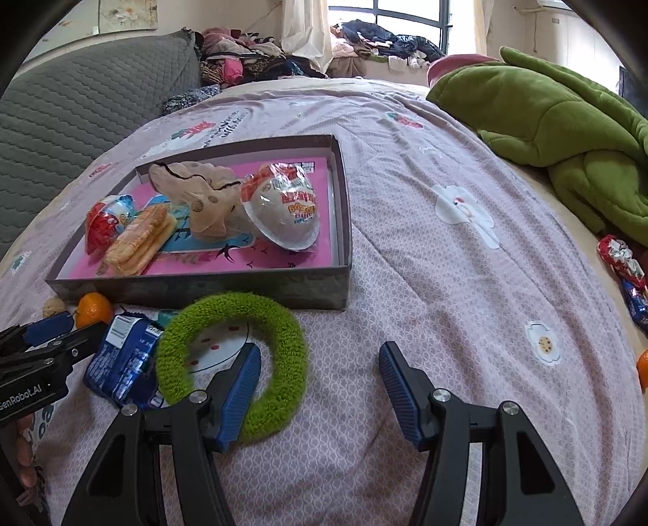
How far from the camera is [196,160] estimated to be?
0.911ft

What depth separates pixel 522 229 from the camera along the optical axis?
0.188m

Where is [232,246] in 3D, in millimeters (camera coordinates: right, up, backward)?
(-69, 28, -182)

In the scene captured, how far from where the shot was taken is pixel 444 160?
0.285 meters

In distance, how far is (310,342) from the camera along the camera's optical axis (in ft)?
0.436

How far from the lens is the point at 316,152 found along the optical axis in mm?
276

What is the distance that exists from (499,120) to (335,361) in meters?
0.600

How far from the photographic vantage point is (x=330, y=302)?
144mm

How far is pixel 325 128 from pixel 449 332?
374 mm

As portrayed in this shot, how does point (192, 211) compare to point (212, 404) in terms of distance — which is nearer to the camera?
point (212, 404)

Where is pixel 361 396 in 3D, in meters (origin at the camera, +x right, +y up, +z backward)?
(0.019, -0.055, -0.111)

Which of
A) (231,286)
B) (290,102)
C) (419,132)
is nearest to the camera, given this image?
(231,286)

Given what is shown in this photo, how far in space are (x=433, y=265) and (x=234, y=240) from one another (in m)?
0.151

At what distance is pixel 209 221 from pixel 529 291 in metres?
0.241

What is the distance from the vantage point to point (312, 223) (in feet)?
0.506

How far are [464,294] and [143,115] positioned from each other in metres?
1.332

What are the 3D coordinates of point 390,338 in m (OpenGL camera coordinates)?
(0.038, -0.030, -0.130)

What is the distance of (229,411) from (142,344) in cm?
6.8

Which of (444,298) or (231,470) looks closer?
(231,470)

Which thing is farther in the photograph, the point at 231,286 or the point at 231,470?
the point at 231,286

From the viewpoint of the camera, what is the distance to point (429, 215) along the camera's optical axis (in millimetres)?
203

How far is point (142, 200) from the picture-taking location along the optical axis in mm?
251

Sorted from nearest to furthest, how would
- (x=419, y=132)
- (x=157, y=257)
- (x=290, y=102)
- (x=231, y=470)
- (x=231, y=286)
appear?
(x=231, y=470), (x=231, y=286), (x=157, y=257), (x=419, y=132), (x=290, y=102)
